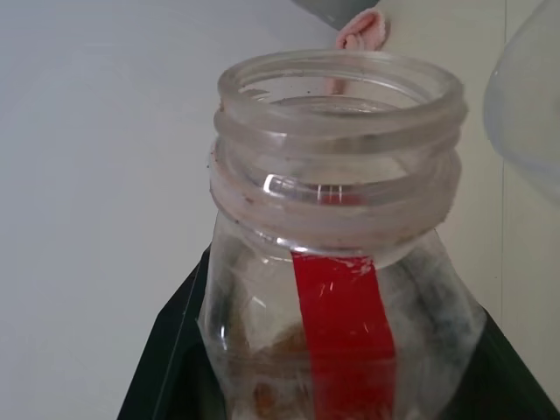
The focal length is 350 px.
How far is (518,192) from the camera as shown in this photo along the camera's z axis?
266 millimetres

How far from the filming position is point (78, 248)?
1.611ft

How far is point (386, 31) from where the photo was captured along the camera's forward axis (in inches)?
23.29

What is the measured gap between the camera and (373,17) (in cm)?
64.7

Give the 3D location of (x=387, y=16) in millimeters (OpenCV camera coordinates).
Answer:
(199, -366, 624)

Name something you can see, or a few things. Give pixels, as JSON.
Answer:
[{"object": "little brownish drink", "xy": [270, 351]}, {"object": "red label strip", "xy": [342, 327]}]

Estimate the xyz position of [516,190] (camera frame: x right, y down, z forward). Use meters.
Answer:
(0.187, -0.019, 0.268)

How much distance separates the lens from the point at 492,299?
0.827 ft

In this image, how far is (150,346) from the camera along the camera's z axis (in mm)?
62

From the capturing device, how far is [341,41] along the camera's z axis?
666 mm

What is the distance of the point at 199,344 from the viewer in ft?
0.202
